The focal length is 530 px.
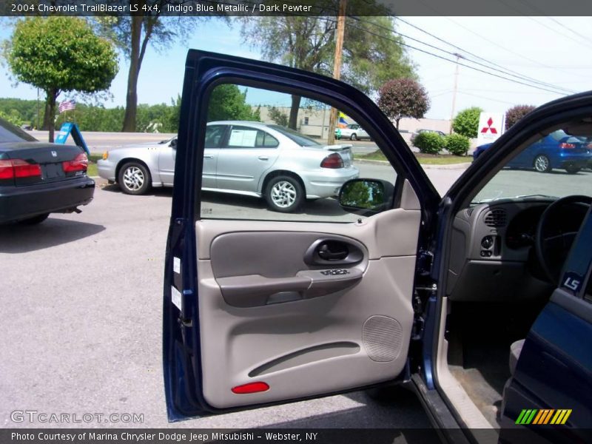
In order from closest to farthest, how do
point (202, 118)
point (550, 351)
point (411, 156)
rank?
point (550, 351), point (202, 118), point (411, 156)

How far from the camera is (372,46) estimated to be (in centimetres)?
3356

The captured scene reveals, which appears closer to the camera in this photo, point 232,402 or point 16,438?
point 232,402

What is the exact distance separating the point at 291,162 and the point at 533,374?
4.57ft

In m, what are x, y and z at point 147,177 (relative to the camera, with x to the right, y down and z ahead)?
(-2.98, -0.88, 10.56)

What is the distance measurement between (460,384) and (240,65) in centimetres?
187

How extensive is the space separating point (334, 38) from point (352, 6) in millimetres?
4342

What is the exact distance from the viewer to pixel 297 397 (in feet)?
7.72

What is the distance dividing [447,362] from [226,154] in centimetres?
157

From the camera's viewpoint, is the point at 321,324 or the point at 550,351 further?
the point at 321,324

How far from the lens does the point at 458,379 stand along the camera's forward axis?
2.72 metres

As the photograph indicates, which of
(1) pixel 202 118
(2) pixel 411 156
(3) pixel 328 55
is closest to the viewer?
(1) pixel 202 118

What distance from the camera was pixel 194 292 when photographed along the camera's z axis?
7.03 ft

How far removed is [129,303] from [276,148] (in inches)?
115

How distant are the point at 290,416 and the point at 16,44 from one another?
513 inches

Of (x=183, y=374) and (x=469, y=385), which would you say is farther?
(x=469, y=385)

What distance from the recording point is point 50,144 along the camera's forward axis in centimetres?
660

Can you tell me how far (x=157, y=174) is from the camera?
34.4 feet

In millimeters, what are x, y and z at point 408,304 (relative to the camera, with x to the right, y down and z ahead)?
(542, 397, 2527)

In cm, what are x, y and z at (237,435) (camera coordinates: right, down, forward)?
(-33, 122, 301)

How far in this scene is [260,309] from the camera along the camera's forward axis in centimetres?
224

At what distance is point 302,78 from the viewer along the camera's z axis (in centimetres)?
230

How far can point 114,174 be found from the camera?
10742 mm
